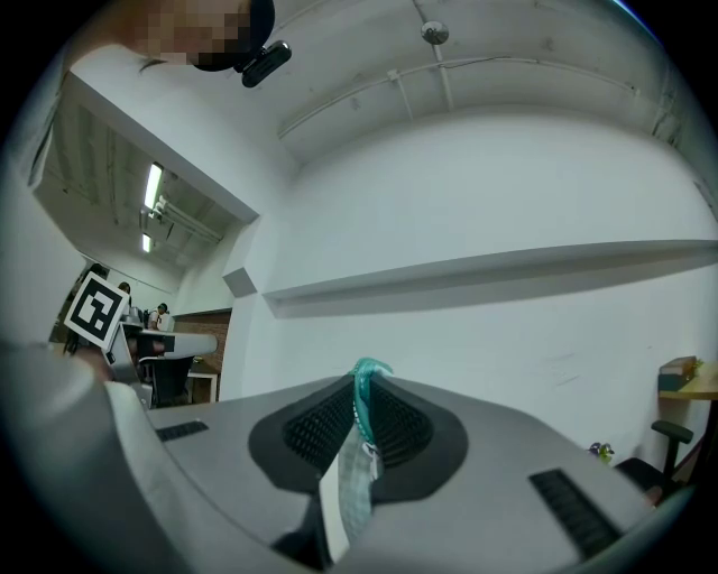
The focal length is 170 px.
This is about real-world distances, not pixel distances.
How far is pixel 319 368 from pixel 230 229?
2.992 m

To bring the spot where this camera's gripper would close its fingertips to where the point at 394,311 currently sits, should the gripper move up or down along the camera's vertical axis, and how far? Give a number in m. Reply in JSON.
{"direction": "down", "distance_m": 0.047}

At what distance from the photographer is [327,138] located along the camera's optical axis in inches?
57.31

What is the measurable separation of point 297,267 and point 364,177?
30.82 inches

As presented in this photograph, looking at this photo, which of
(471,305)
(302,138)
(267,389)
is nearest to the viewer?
(471,305)

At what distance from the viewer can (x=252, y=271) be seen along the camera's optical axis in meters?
1.081

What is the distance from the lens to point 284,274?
3.512 ft

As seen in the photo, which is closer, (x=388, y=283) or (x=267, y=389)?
(x=388, y=283)

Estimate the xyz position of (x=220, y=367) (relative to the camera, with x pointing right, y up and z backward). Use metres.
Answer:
(-1.543, -0.839, -1.453)

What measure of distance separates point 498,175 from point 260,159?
189.6cm

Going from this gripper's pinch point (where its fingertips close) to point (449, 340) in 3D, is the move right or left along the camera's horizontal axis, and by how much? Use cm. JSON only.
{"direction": "right", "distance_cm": 38.0}

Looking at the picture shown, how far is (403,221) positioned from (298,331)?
2.949ft

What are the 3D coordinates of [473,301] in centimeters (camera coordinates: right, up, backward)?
(49.4, -4.5, -66.5)

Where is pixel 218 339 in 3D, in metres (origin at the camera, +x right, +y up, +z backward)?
(-1.734, -0.587, -1.662)

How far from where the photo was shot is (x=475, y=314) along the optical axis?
2.116ft

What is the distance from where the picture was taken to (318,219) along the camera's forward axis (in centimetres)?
112.3

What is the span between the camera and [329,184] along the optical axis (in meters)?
1.259

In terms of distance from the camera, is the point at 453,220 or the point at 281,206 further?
the point at 281,206

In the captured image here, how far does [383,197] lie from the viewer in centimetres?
91.4

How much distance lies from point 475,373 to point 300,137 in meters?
2.462

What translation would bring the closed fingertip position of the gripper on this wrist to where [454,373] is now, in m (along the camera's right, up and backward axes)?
(0.388, -0.286, -0.494)

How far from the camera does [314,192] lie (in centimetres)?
131.6

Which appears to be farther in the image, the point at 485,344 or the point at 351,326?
the point at 351,326

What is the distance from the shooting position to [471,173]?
2.318 ft

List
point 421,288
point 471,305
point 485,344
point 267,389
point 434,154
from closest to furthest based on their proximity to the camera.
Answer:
point 485,344, point 471,305, point 421,288, point 434,154, point 267,389

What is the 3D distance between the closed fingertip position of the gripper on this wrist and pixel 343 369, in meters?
0.802

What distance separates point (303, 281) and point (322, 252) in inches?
7.98
